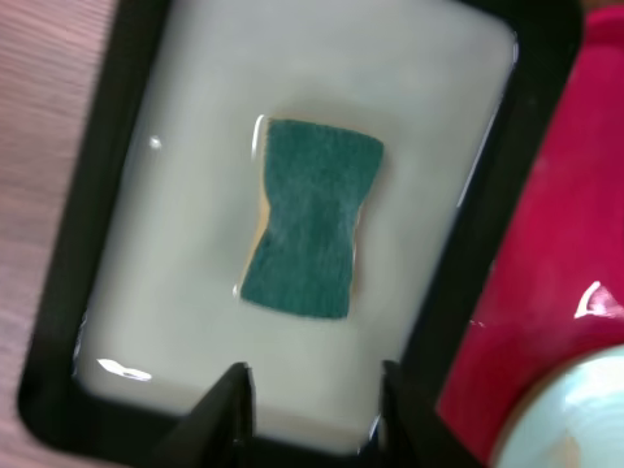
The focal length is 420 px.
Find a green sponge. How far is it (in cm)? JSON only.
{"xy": [323, 160], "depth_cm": 18.8}
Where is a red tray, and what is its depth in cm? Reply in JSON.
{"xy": [566, 306], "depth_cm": 24.1}
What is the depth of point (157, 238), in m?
0.215
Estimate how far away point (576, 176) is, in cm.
22.8
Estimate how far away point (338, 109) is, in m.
0.212
